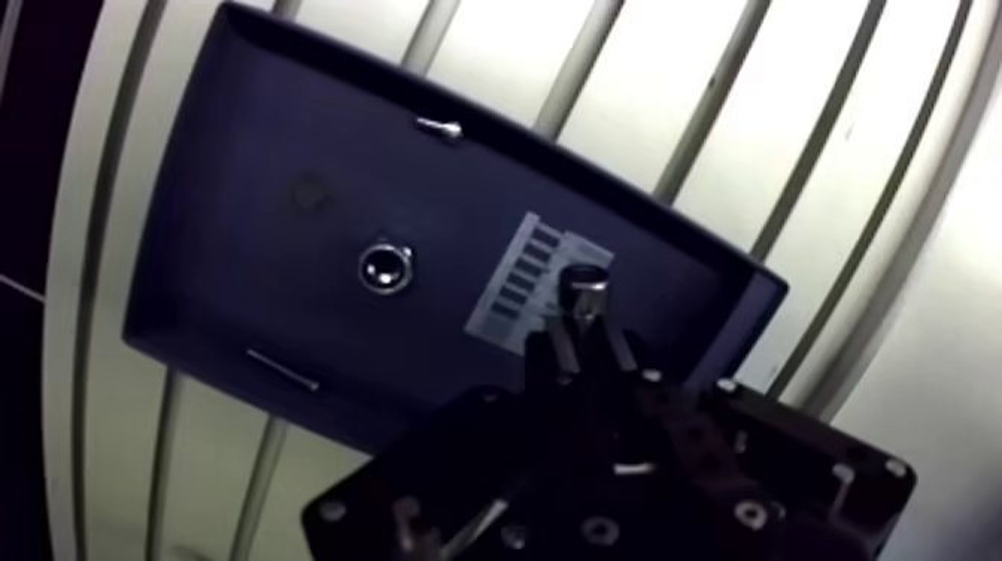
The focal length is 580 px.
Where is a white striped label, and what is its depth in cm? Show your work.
Position in the image: (515, 276)
Endpoints: (507, 350), (571, 232)
Size in the image = √((571 − 507)² + (350 − 232)²) = 134 px
Real size ≈ 5.0 cm
Depth = focal length × real size / size in the image = 580 × 5.0 / 134 = 21.6 cm
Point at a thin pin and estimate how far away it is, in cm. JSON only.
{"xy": [282, 369], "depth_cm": 21.0}
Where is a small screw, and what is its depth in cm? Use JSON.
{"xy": [437, 129], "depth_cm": 18.0}
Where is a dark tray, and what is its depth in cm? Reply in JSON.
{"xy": [254, 194], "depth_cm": 18.8}
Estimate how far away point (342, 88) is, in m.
0.177
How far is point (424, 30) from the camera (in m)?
0.180
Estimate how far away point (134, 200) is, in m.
0.192
